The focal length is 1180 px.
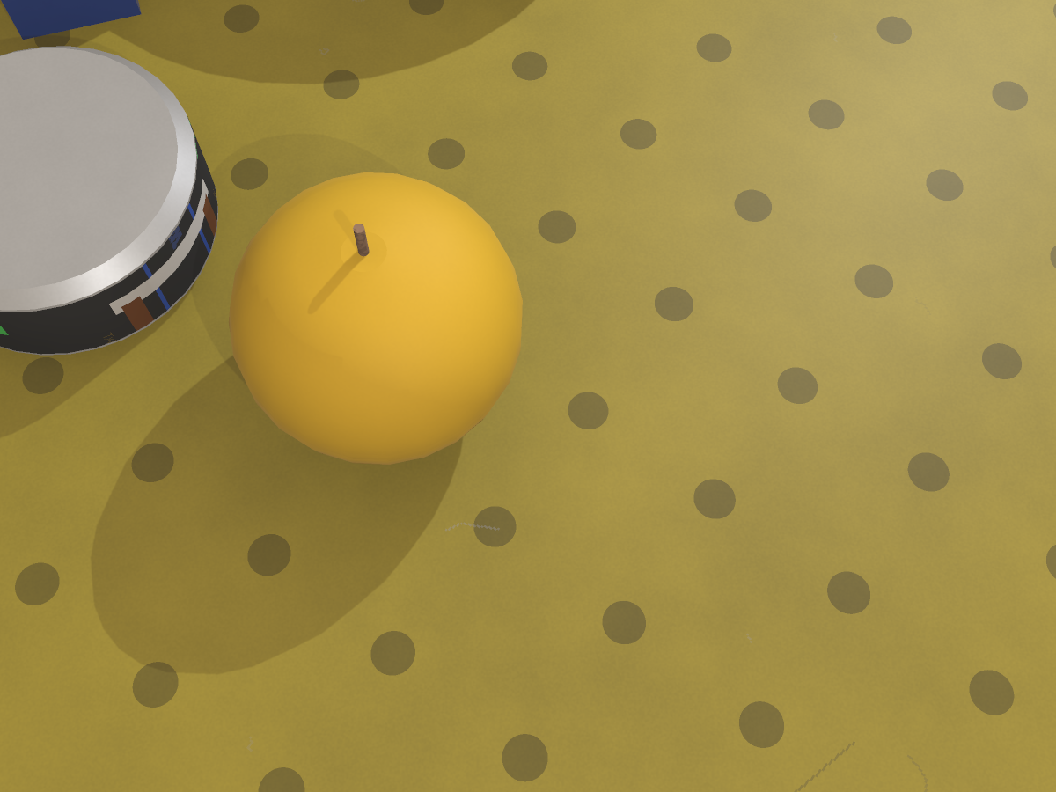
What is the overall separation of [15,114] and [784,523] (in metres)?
0.24

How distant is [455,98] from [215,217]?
0.08 metres

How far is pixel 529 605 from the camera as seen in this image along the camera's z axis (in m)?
0.31

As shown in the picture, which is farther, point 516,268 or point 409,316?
point 516,268

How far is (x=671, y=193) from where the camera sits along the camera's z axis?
0.36 metres

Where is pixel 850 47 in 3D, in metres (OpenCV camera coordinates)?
(0.104, -0.112, 0.381)

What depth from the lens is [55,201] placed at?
1.023 feet

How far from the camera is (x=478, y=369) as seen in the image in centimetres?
27.9

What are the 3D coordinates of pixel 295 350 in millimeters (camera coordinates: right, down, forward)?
(-53, -10, 269)

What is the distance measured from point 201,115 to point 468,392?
149mm

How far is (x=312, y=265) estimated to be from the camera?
26.9 centimetres

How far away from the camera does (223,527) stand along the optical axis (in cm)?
31.4

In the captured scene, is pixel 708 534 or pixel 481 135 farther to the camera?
pixel 481 135

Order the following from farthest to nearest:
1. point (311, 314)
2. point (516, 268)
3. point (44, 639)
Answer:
1. point (516, 268)
2. point (44, 639)
3. point (311, 314)

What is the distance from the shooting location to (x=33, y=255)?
0.30 meters

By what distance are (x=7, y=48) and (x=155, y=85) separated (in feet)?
0.26

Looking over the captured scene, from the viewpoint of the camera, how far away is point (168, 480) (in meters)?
0.32

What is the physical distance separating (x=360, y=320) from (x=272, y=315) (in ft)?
0.07

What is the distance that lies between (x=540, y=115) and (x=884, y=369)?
0.13m

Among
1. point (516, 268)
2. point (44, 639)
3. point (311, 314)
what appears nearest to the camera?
point (311, 314)

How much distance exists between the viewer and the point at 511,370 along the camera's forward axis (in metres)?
0.30

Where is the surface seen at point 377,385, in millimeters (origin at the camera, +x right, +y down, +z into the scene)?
(-34, -2, 269)
